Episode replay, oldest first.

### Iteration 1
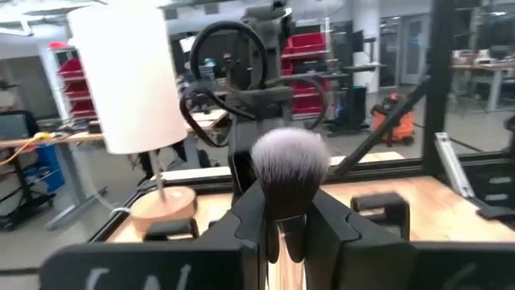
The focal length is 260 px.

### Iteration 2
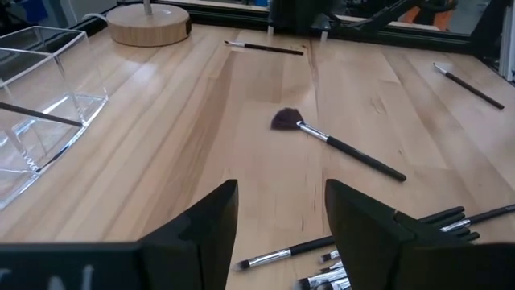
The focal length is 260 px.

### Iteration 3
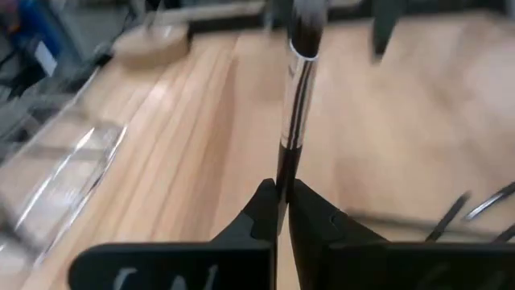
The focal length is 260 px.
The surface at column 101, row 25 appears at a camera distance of 315 cm.
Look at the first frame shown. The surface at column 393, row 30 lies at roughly 367 cm from the camera.
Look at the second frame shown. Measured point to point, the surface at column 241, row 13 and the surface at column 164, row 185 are 45 cm apart.
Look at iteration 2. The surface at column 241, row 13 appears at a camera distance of 54 cm.
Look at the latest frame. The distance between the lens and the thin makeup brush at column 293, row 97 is 7 cm.
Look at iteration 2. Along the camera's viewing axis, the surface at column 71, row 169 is 23 cm out.
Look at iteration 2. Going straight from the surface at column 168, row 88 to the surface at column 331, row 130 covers 21 cm.
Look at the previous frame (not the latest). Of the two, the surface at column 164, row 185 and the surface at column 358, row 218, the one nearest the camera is the surface at column 358, row 218.
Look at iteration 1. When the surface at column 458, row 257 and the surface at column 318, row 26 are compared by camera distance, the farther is the surface at column 318, row 26.
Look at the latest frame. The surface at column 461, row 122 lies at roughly 28 cm from the camera.
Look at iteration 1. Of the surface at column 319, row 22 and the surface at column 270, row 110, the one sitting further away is the surface at column 319, row 22.
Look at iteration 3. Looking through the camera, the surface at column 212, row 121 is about 33 cm away.
